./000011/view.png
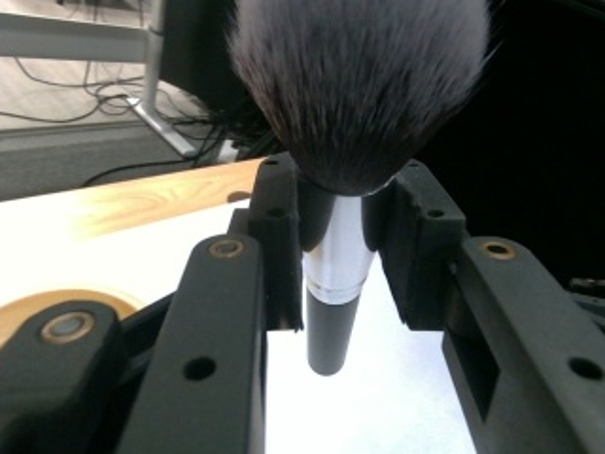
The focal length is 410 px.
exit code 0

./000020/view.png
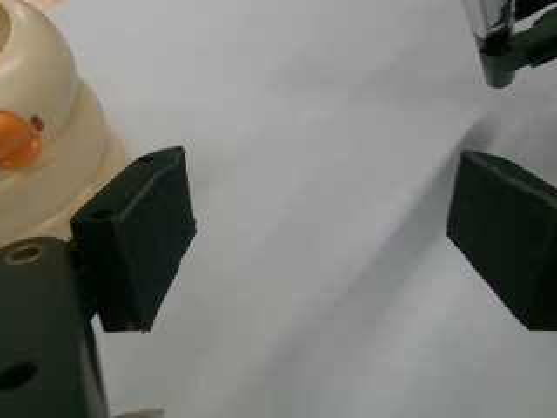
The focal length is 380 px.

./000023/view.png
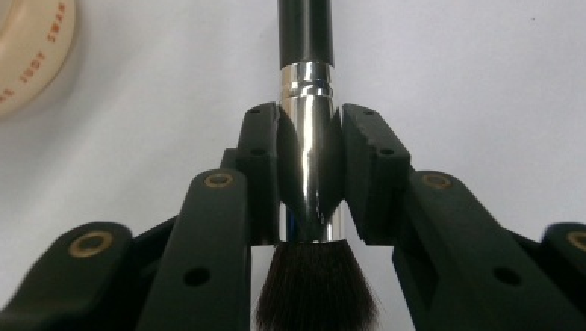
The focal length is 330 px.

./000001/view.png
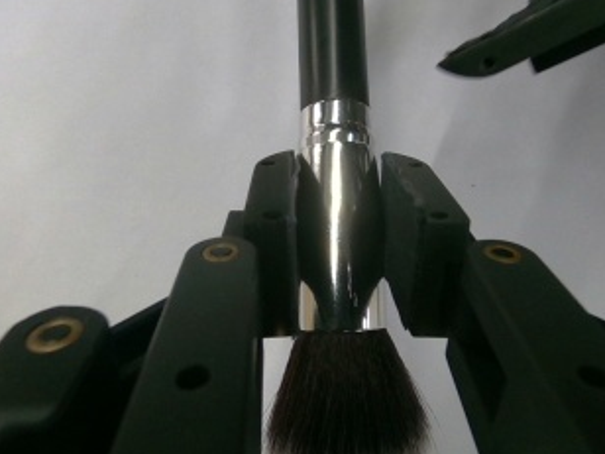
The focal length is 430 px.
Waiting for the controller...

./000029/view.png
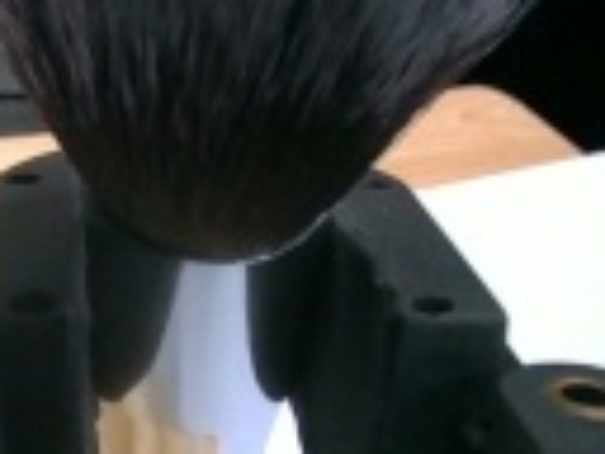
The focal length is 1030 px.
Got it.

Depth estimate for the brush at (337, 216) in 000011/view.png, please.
10.1 cm
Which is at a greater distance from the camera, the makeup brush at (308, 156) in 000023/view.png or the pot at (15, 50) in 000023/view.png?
the pot
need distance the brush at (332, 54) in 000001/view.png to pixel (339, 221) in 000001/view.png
3.5 cm
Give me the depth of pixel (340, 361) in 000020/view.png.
17.7 cm
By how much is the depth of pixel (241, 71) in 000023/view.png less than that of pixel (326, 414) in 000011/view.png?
14.5 cm
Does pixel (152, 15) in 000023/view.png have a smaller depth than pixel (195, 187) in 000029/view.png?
no
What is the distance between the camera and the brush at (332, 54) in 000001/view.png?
9.0 cm
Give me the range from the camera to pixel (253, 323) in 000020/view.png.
18.7 cm
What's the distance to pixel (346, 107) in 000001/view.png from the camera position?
8.8 cm
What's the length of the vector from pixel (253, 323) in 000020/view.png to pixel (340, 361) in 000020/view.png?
4.6 cm
